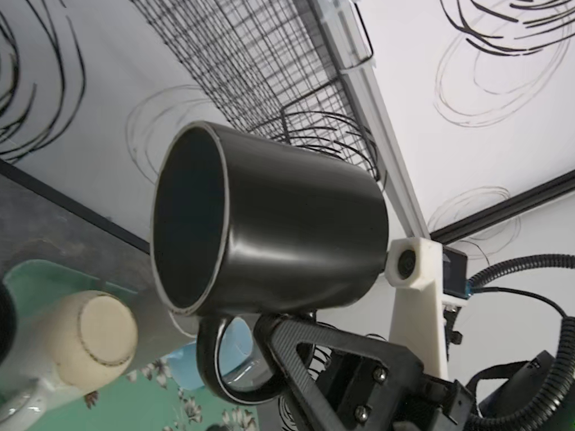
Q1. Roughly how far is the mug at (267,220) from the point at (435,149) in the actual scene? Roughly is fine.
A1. 560 mm

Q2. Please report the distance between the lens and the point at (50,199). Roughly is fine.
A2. 525 mm

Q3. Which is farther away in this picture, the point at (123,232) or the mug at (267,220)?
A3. The point at (123,232)

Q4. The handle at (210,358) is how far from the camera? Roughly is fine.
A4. 170 mm

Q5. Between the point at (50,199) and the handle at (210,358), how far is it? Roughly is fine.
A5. 458 mm

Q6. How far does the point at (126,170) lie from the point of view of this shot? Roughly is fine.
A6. 555 mm

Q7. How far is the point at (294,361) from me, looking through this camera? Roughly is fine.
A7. 192 mm

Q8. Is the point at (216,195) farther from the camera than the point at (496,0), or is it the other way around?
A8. The point at (496,0)

